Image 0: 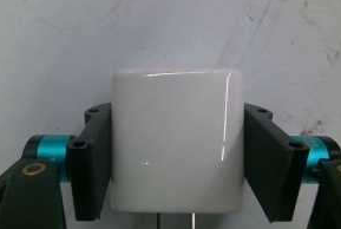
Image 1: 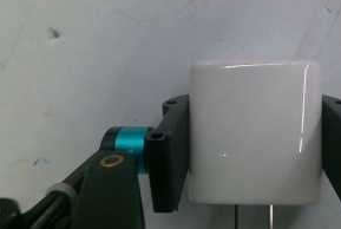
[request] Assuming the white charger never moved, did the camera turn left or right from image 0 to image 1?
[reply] left
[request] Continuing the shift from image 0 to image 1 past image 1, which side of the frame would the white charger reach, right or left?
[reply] right
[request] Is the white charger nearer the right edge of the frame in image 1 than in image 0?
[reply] yes
